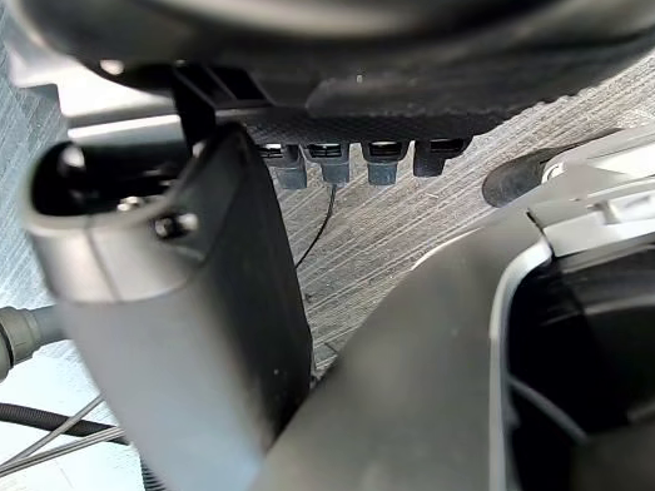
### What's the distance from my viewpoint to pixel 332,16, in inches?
1.7 in

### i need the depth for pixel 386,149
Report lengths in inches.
5.0 in

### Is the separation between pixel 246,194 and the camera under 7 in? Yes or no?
yes

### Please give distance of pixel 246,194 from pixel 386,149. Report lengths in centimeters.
7.1 cm

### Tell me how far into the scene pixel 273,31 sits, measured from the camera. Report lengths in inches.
1.8 in

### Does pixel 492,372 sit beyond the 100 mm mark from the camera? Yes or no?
no

